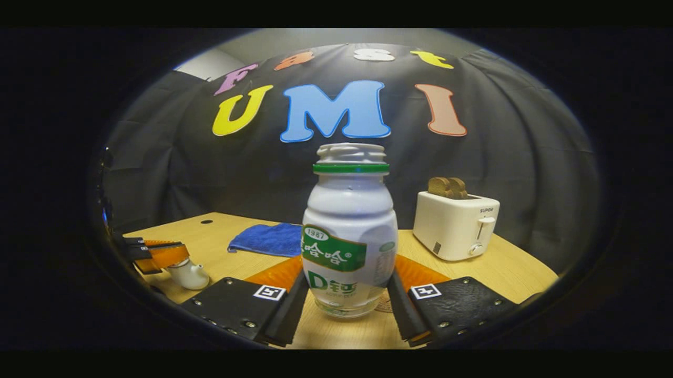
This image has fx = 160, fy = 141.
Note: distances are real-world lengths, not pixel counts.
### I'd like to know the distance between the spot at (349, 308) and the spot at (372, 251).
Around 2.8 inches.

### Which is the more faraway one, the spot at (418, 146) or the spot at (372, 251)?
The spot at (418, 146).

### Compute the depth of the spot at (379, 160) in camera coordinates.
Around 3.2 inches.

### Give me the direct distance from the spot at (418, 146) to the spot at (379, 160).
Around 16.7 inches.

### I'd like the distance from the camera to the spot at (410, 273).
Around 3.7 inches.

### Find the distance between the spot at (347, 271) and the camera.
Around 3.2 inches.

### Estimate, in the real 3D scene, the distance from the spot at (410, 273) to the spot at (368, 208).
Around 2.8 inches.

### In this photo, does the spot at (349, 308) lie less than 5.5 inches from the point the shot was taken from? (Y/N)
Y.

